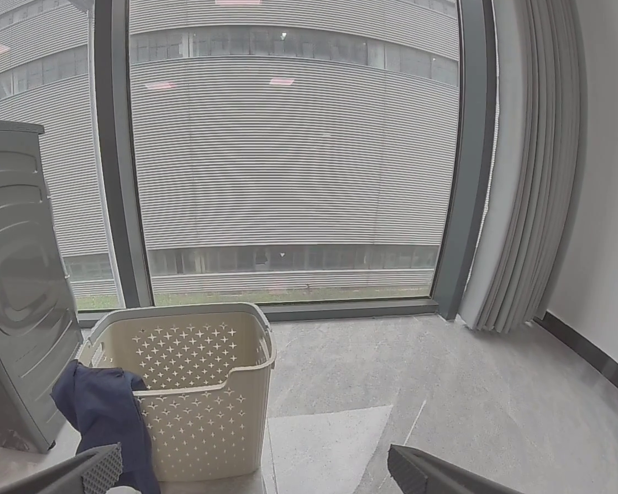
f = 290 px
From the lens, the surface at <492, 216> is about 1213 mm away.
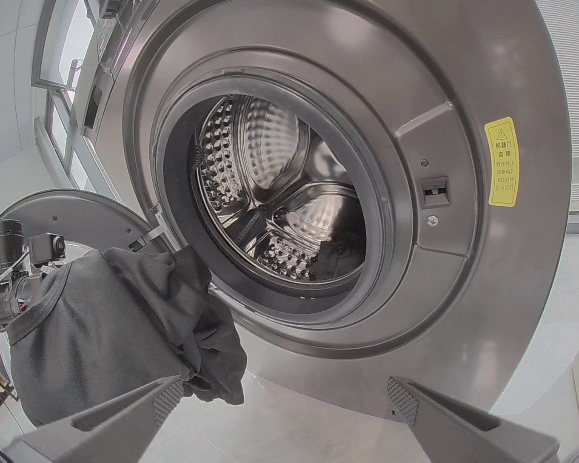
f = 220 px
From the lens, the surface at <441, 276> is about 161 mm away.
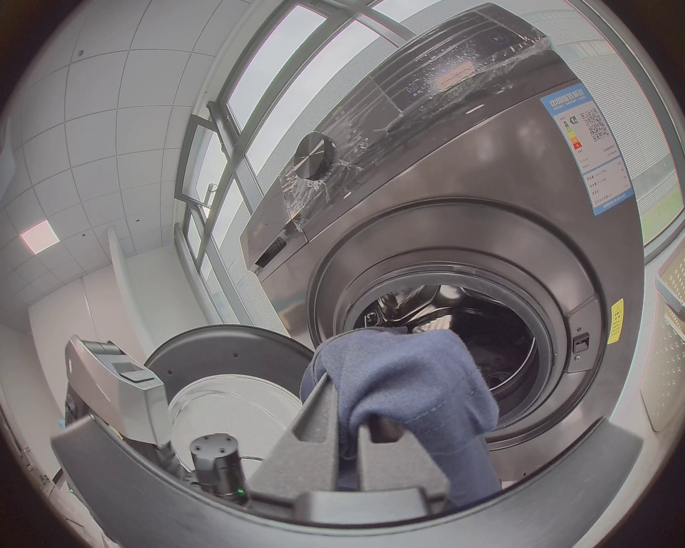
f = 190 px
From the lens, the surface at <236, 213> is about 1754 mm away.
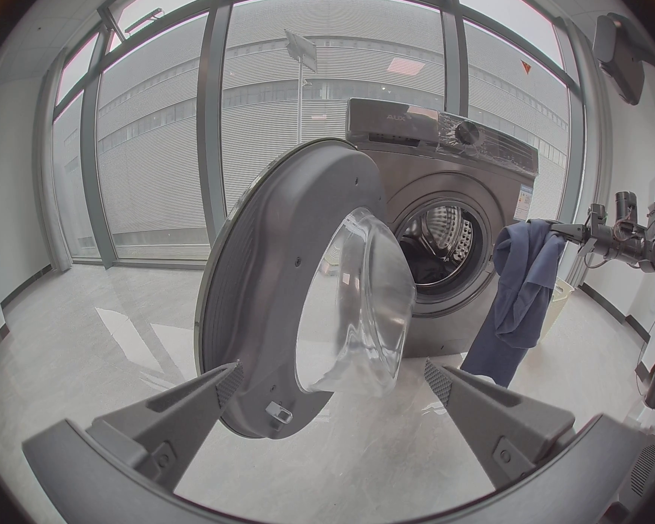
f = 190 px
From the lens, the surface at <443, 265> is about 649 mm away.
